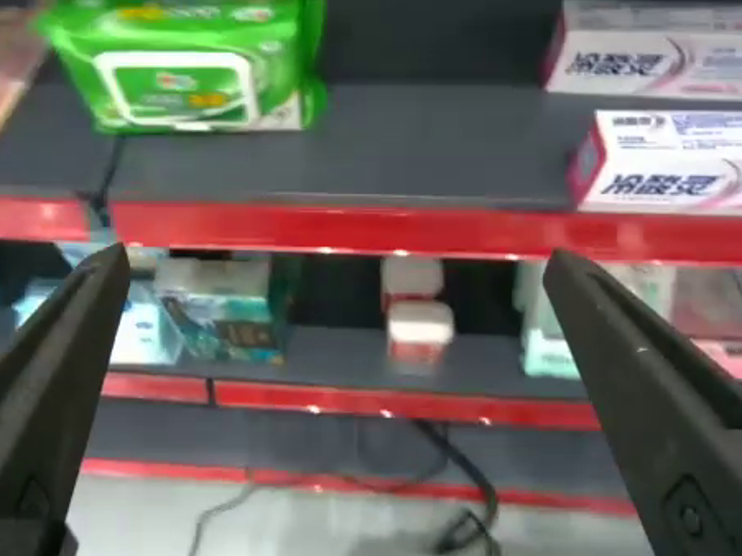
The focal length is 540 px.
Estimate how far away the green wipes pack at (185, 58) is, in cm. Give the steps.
True size ≈ 18.7 cm
Edge pixels: (61, 58), (313, 58)
Size in pixels = 313 - 61 = 252 px
Distance from the camera = focal length · true size / size in pixels = 540 · 18.7 / 252 = 40.1 cm
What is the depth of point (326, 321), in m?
0.81
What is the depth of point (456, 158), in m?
0.43
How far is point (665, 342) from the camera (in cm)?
9.2
